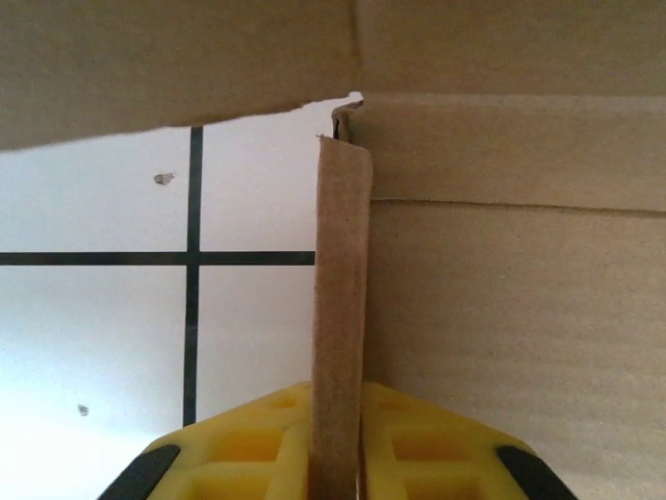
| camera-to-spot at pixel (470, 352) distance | 0.106 m |
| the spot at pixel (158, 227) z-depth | 0.121 m |
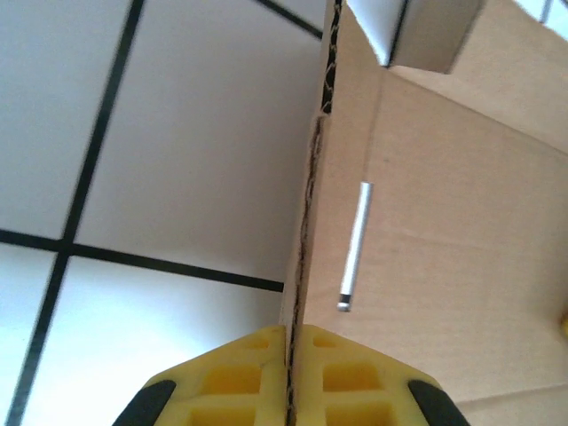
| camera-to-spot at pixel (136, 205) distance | 0.114 m |
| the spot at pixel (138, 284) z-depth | 0.116 m |
